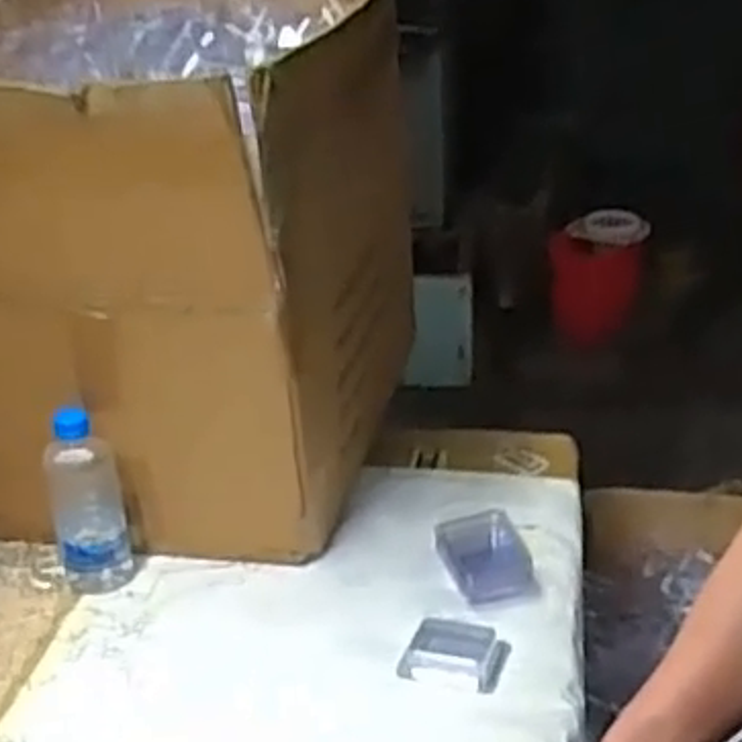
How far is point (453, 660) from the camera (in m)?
1.067
